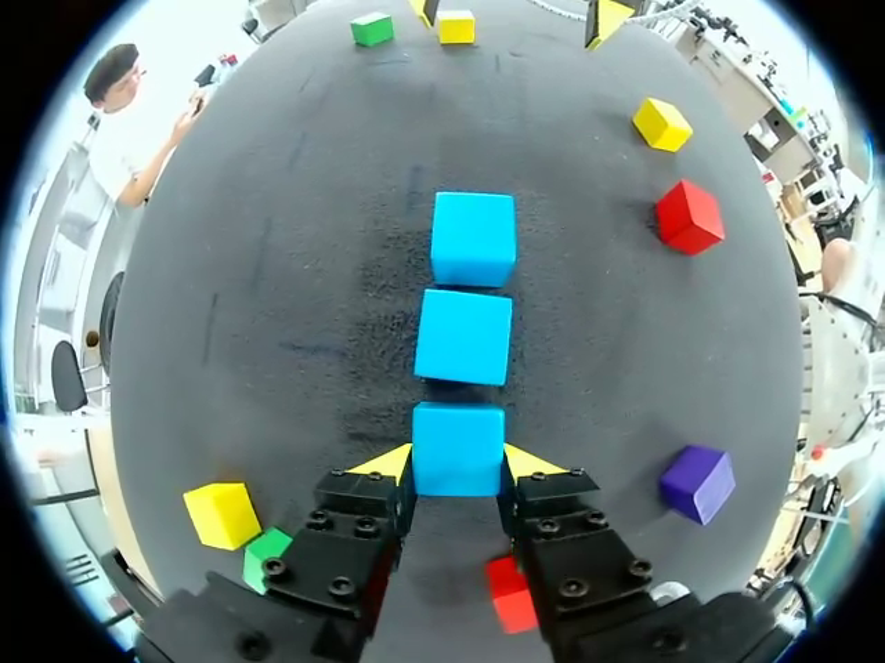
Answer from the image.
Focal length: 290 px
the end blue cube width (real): 2.9 cm
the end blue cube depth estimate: 8.8 cm
